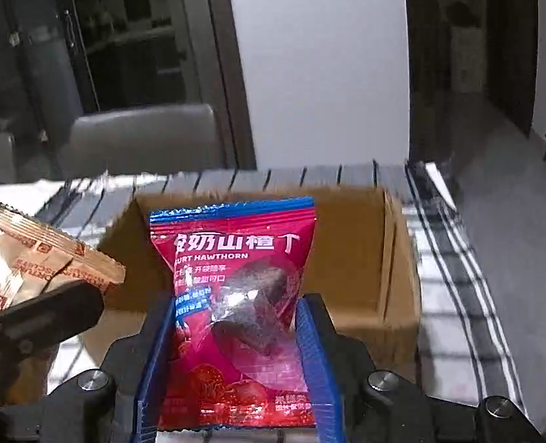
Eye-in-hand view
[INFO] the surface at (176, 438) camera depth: 31 cm
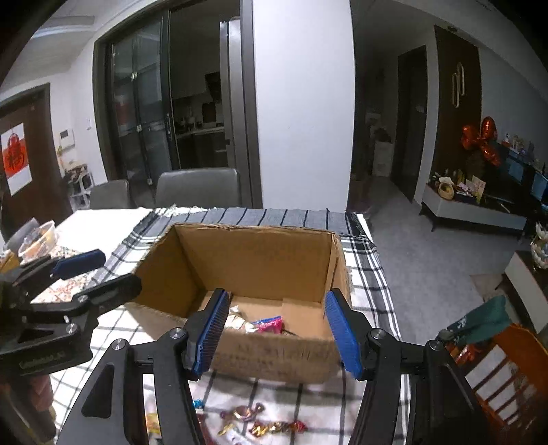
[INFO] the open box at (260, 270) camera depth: 31 cm
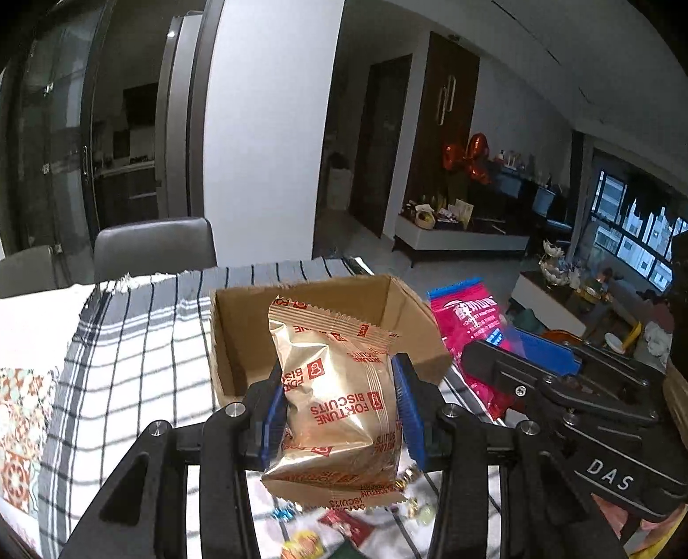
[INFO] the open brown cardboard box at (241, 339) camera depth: 32 cm
